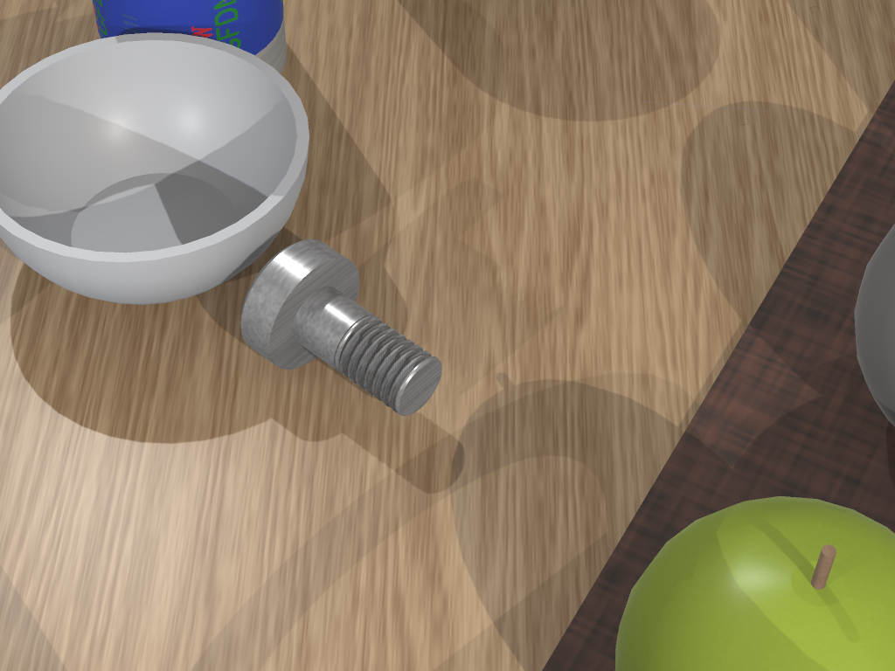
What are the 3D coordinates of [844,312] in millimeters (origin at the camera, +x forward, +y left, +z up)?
(407, -99, 6)

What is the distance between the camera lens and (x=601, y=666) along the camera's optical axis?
341mm

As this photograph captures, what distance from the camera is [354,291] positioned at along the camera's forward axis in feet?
1.297

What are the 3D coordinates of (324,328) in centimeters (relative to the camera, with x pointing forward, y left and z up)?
(37.6, 2.8, 0.2)

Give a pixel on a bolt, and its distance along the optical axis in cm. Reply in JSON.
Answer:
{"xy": [333, 327], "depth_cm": 37.5}

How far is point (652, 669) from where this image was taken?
11.45 inches

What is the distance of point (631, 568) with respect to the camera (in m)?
0.357

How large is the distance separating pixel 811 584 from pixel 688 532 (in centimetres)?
2.8

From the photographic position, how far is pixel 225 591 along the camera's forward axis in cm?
35.4

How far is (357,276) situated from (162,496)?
7.0 centimetres

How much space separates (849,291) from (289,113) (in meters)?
0.147

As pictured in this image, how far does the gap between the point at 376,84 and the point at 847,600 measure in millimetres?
234

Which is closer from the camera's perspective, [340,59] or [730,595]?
[730,595]

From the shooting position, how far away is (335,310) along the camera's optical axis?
37.7 centimetres

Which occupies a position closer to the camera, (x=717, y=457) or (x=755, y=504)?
(x=755, y=504)

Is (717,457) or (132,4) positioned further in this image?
(132,4)

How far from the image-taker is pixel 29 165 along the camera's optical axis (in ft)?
1.366

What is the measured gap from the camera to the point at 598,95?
0.463 metres
